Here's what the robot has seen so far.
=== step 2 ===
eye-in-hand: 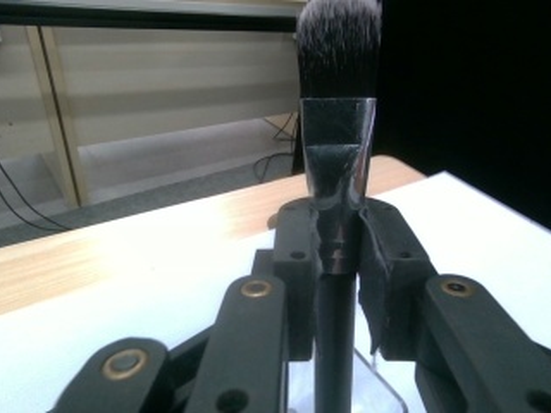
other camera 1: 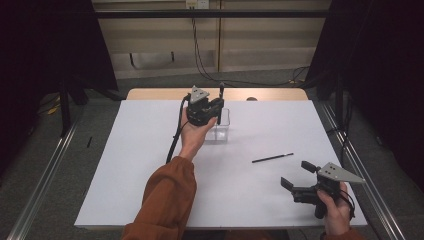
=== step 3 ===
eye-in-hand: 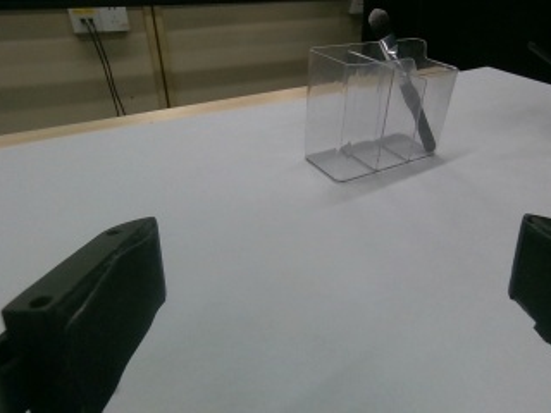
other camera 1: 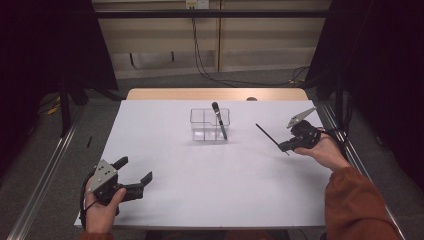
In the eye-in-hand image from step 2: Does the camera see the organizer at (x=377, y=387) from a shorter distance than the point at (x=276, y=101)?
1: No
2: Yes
2

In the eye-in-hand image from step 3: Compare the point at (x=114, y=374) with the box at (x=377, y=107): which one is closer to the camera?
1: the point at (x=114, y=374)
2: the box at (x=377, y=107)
1

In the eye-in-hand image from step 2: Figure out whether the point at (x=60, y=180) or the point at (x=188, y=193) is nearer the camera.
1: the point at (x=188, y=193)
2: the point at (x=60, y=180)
2

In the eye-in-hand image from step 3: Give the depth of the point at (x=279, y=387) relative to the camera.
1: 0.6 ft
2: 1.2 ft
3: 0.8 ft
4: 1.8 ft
1

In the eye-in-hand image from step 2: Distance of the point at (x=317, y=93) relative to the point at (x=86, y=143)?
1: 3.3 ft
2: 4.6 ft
2

